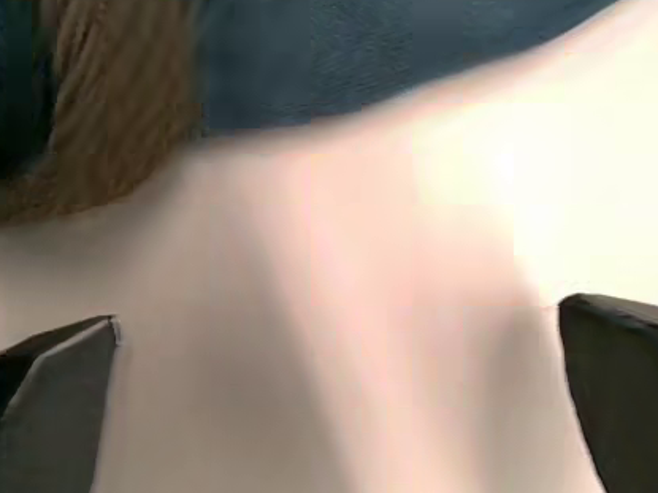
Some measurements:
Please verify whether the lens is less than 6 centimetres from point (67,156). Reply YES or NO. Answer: NO
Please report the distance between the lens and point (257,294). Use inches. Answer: ~4.4 inches
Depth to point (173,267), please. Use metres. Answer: ~0.111 metres
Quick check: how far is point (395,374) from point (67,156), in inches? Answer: ~2.6 inches
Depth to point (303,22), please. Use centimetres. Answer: ~10.7 centimetres
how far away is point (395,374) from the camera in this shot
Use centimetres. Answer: ~11.2 centimetres
